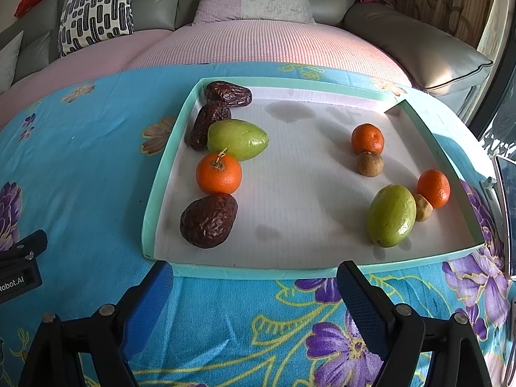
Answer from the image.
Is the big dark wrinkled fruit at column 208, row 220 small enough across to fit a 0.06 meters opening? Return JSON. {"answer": true}
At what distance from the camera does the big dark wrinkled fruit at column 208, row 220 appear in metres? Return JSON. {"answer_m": 0.141}
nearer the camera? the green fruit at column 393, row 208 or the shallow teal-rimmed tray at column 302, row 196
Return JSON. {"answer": "green fruit"}
